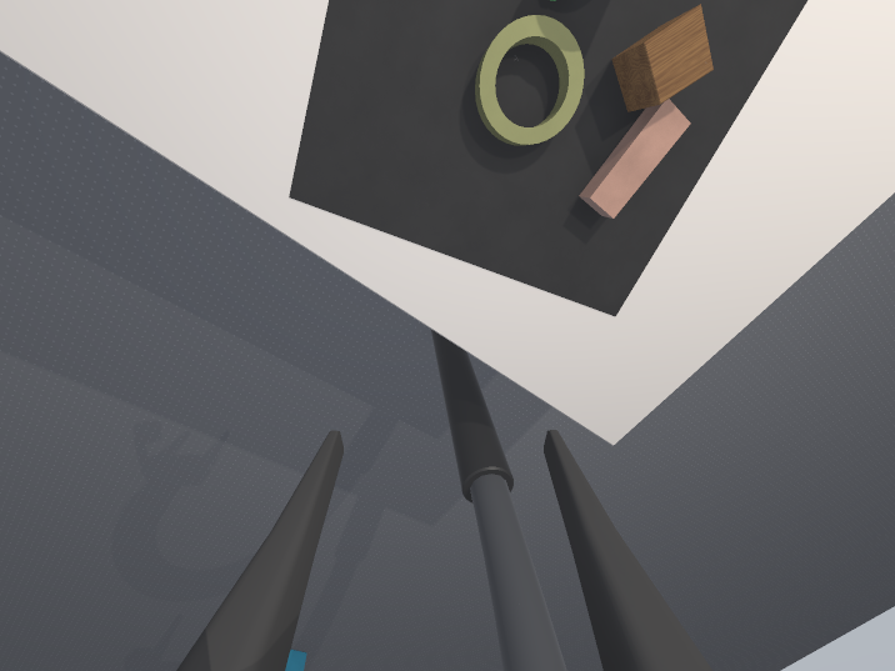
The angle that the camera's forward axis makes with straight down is 26 degrees.
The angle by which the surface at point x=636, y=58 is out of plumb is 0 degrees.
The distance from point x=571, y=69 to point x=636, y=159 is 12 cm.
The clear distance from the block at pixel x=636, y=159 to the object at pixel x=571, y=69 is 7 cm.
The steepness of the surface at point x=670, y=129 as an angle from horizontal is 0 degrees.
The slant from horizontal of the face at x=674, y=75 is 0 degrees.
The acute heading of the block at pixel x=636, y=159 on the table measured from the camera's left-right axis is 55 degrees.
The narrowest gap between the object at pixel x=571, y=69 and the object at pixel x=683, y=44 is 4 cm.
